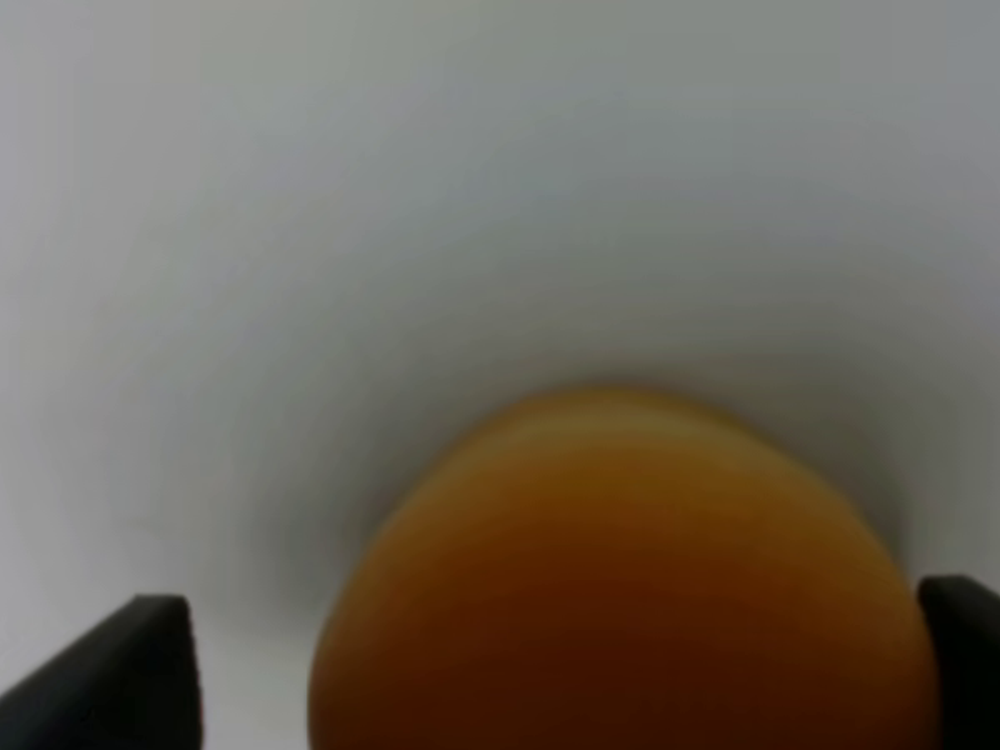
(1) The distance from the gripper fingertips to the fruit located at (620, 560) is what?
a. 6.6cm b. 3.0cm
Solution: b
